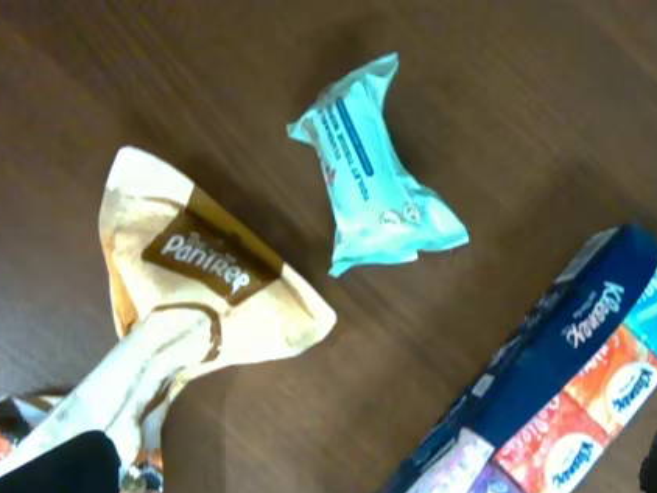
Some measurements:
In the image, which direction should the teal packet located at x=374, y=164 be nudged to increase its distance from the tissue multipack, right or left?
Left.
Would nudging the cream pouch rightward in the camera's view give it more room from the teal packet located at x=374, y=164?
No.
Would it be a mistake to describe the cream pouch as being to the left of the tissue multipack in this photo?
No.
